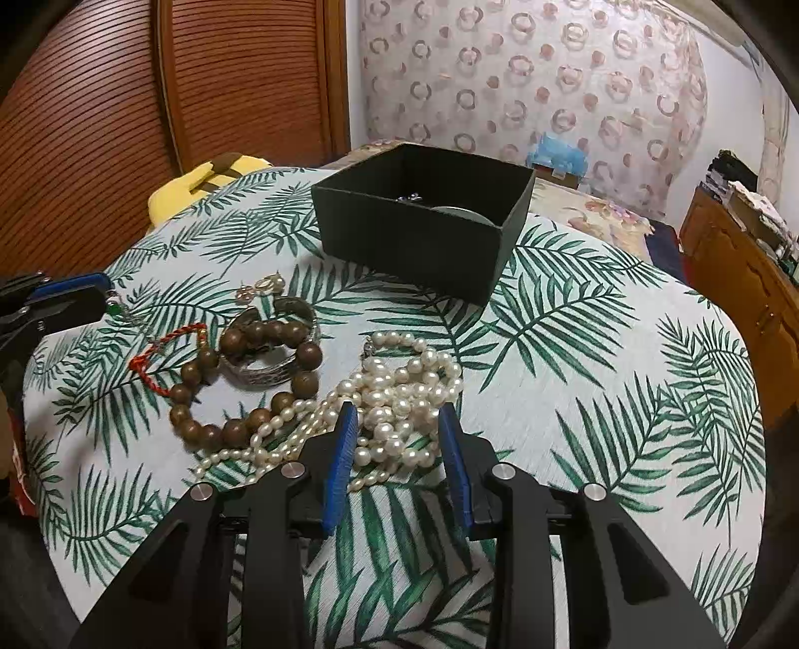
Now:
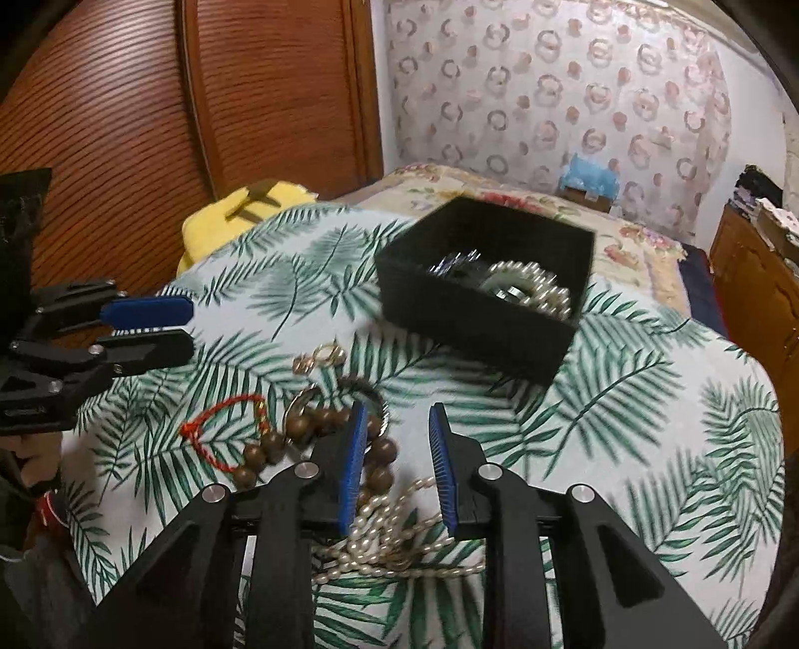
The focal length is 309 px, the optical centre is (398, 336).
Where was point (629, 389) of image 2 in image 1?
[575, 314]
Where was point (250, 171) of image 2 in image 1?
[215, 147]
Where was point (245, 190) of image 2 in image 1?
[209, 164]
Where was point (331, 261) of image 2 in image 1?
[282, 211]
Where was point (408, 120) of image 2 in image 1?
[377, 99]
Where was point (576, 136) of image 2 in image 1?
[545, 116]
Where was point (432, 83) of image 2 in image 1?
[403, 63]
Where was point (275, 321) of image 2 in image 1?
[224, 263]
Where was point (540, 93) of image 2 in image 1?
[511, 73]
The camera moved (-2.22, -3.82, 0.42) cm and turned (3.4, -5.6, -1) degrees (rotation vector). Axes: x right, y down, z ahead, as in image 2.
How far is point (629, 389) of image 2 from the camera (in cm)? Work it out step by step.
Match in image 1: (575, 314)
Lens distortion: too large to triangulate
Depth ≈ 16.3 cm
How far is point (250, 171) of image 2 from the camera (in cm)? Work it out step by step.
Match in image 1: (215, 147)
Lens distortion: too large to triangulate
Depth ≈ 79.4 cm
